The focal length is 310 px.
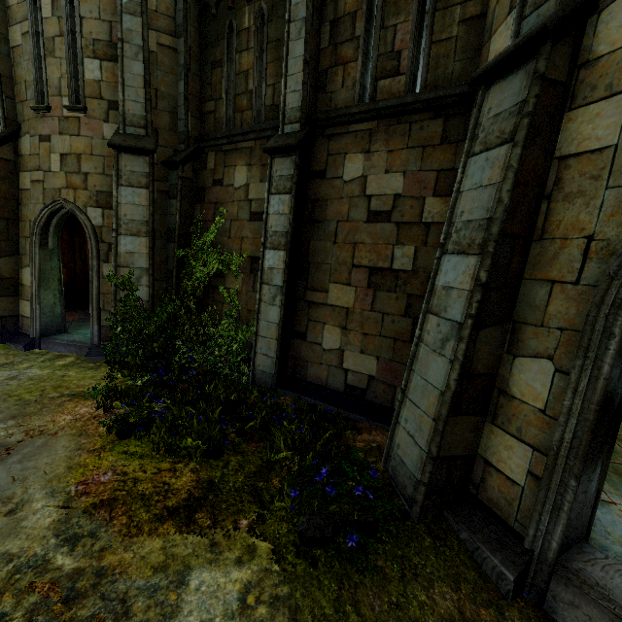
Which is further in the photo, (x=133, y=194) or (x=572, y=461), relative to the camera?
(x=133, y=194)

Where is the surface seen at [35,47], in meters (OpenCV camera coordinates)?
(-6.81, -6.52, 7.69)

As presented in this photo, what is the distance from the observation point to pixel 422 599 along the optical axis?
9.80ft

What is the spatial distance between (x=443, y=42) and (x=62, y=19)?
8796 mm

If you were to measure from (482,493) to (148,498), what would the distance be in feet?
13.3

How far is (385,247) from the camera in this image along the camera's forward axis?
5918 mm

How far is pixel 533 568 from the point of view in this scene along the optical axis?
3.19 m

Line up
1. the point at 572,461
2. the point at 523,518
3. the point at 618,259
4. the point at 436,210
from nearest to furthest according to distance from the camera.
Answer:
the point at 618,259 → the point at 572,461 → the point at 523,518 → the point at 436,210

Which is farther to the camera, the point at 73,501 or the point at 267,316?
the point at 267,316

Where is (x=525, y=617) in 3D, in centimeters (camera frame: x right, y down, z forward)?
(210, 300, 305)

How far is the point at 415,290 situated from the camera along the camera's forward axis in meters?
5.65

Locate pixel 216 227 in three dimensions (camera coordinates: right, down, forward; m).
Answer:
(-2.48, -2.17, 8.12)

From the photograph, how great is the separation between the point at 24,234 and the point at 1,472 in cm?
739

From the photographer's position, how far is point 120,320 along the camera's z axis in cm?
762

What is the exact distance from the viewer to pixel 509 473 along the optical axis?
11.6 ft

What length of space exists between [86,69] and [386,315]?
9.30m

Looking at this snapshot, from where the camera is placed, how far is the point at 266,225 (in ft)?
22.0

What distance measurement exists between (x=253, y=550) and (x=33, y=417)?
4.59 meters

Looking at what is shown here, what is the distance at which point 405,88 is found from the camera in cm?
561

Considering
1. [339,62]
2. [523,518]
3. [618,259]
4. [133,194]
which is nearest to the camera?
[618,259]

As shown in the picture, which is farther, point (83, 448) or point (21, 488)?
point (83, 448)

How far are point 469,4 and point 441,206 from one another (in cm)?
316

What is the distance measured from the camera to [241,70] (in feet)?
24.6
